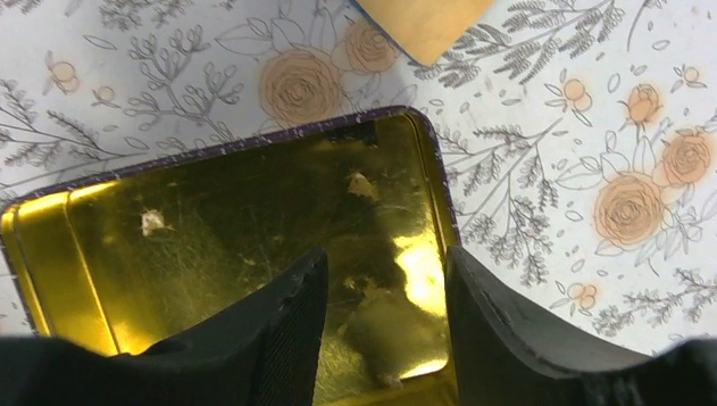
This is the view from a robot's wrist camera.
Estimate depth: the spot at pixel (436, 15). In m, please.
0.228m.
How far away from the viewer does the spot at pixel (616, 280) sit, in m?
0.259m.
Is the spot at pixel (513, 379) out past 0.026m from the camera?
Yes.
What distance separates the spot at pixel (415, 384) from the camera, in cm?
26.2cm.
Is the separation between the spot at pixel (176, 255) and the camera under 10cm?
No.
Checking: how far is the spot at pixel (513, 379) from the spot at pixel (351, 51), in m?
0.196m.
